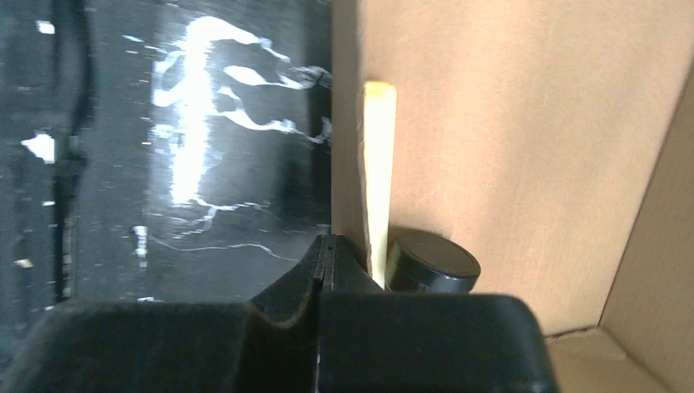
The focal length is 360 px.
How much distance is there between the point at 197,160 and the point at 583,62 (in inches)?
7.47

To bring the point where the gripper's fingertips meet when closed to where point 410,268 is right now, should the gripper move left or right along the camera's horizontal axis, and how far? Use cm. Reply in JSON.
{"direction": "right", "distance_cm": 3.5}

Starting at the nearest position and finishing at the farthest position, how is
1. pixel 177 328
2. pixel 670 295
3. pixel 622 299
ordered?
pixel 177 328 < pixel 670 295 < pixel 622 299

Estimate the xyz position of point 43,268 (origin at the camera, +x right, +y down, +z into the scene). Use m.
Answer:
(-0.142, 0.032, 0.164)

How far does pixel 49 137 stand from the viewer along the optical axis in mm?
147

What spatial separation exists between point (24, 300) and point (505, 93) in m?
0.249

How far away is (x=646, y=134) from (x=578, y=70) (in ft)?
0.204

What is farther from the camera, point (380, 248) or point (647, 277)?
point (647, 277)

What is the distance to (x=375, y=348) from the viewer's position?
3.1cm

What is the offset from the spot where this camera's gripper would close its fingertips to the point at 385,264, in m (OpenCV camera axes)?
(0.026, 0.012, 0.017)

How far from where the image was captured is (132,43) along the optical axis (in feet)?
0.466

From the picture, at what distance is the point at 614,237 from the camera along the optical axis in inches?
8.40

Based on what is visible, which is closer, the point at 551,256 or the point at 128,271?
the point at 128,271

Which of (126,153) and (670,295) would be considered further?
(670,295)

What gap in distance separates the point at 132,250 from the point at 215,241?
0.039 m

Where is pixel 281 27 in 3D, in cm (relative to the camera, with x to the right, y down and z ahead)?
(-2.7, -7.1, 14.6)

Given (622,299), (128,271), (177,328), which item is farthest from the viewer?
(622,299)

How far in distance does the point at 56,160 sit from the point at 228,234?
78 mm

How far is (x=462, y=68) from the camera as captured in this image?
0.161 meters

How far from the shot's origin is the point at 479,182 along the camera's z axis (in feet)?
0.598

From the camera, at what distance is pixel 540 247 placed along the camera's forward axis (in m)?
0.204

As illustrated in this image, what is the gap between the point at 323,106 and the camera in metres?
0.159

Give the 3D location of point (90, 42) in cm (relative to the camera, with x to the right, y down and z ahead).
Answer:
(-10.3, -6.3, 14.1)

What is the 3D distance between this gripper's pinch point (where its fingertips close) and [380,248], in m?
0.027

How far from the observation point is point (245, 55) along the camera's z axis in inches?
5.78

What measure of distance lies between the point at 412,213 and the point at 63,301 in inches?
6.96

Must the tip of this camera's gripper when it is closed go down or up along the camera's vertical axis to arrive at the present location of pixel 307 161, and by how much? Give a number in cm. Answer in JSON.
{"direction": "up", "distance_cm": 3.6}
